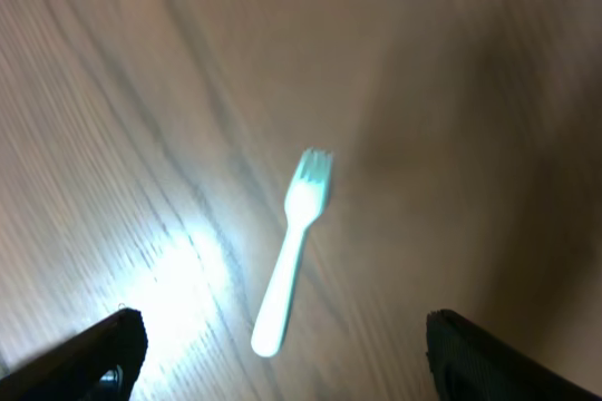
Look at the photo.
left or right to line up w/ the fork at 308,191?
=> right
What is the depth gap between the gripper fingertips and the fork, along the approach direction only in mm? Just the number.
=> 172
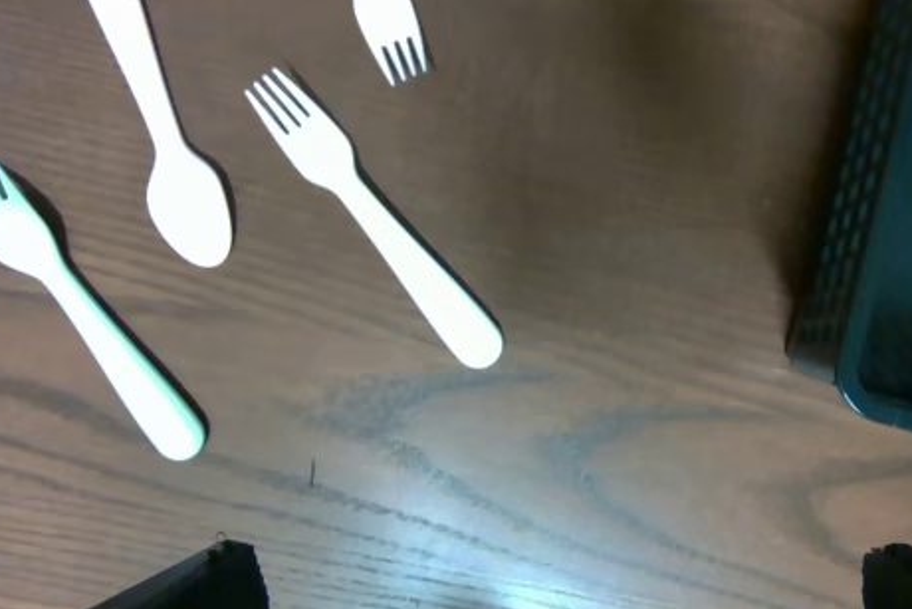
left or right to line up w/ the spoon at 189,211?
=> left
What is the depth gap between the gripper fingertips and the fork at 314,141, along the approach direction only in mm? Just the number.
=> 232
